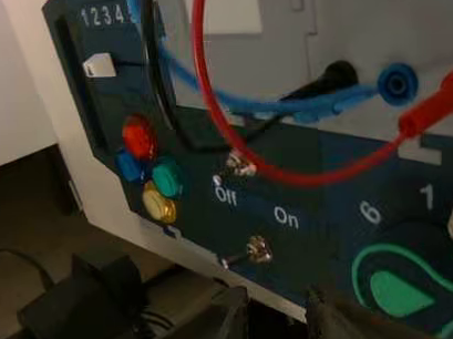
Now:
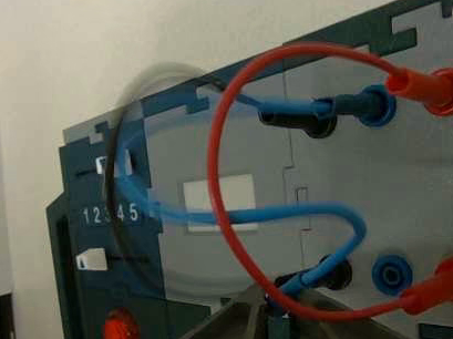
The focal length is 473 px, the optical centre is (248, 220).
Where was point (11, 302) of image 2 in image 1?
[60, 152]
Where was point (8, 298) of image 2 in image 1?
[56, 149]
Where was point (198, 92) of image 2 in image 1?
out of view
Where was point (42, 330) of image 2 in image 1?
[96, 168]
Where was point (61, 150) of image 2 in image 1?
out of view
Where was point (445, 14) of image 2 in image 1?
out of view
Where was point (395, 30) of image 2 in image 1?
out of view
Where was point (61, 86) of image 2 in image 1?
out of view
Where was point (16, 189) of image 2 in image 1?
[30, 32]
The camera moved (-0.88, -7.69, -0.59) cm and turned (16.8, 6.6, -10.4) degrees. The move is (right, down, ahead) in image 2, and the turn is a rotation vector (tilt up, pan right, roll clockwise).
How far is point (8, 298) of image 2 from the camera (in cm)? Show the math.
Match in image 1: (56, 149)
Lens distortion: small
With the camera's turn undone = (56, 149) rotated by (-16.8, -6.6, 10.4) degrees = (-4, 248)
Shift in y = 248 - 298 = -50 px
Pixels from centre = 248 - 220 = 28 px
Depth = (focal length * move down - pixels from centre * move ahead) / shift = (473 * (-7.69) - 28 * (-0.59)) / (-50) = (-3637.37 - (-16.52)) / (-50) = -3620.85 / (-50) = 72.4 cm
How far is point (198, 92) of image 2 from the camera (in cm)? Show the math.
Match in image 1: out of view, so can't triangulate
Depth by eye: about 21.9 cm
